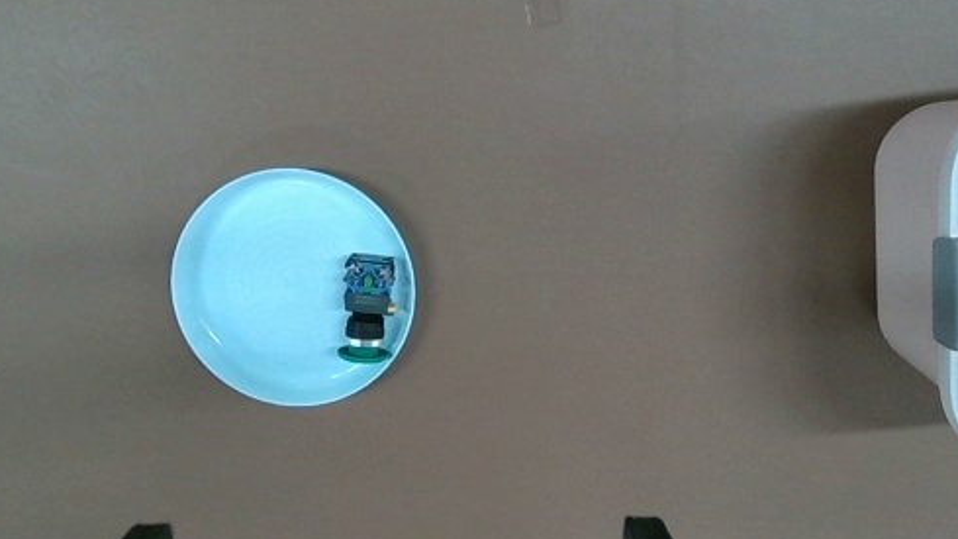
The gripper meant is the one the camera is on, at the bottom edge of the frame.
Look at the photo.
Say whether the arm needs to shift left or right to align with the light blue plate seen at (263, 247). left
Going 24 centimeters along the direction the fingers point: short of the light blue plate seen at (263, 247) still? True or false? true
